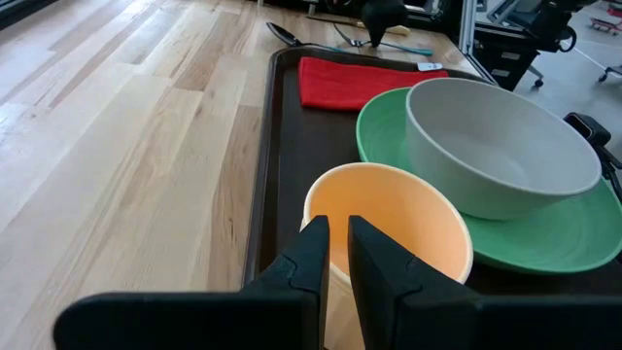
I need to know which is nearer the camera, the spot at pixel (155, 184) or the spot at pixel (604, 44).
The spot at pixel (155, 184)
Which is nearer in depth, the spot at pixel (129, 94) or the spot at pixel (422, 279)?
The spot at pixel (422, 279)
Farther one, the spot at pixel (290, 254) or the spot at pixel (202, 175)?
The spot at pixel (202, 175)
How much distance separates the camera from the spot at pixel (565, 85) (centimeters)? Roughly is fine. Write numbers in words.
Three hundred one centimetres
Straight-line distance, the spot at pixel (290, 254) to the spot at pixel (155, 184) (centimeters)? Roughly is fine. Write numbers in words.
Twenty-three centimetres
